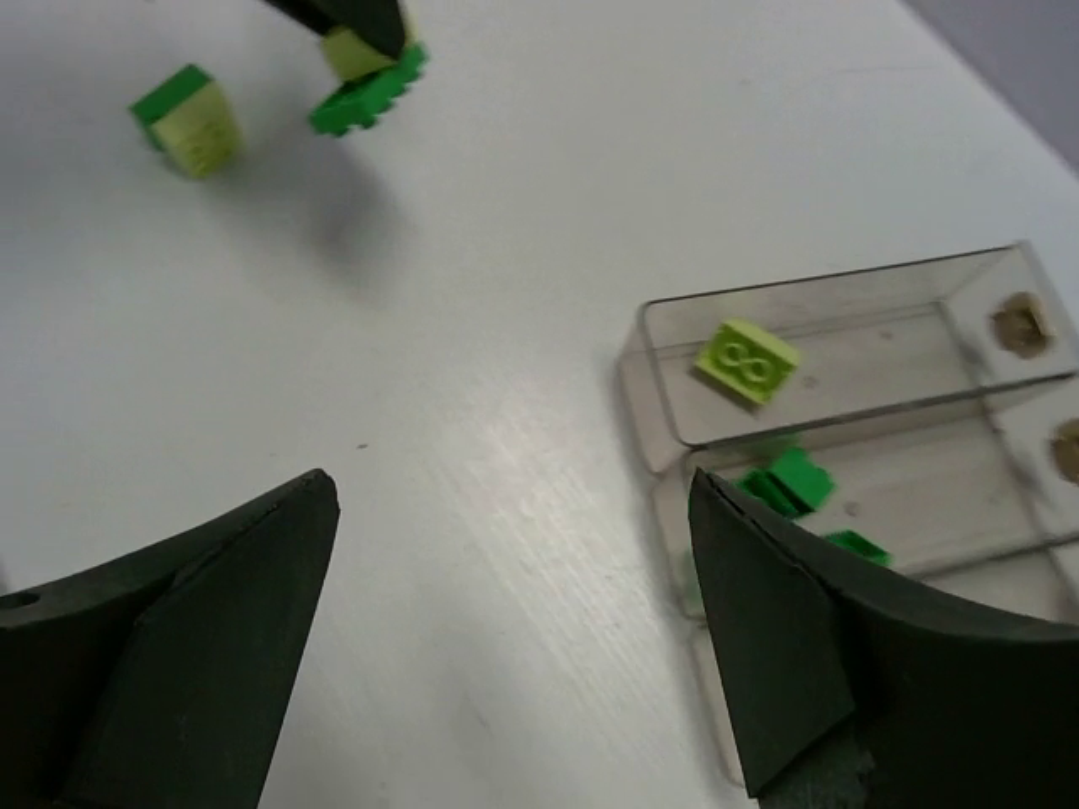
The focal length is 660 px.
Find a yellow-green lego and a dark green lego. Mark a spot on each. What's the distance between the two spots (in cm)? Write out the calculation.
Yellow-green lego: at (744, 358), depth ≈ 36.6 cm
Dark green lego: at (358, 101), depth ≈ 27.6 cm
Offset across the image ≈ 21.5 cm
Depth offset = 36.6 − 27.6 = 9.0 cm
Distance = √(offset across the image² + depth offset²) = √(21.5² + 9.0²) = 23.3 cm
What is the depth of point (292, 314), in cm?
37.5
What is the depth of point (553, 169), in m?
0.42
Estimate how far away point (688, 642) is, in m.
0.34
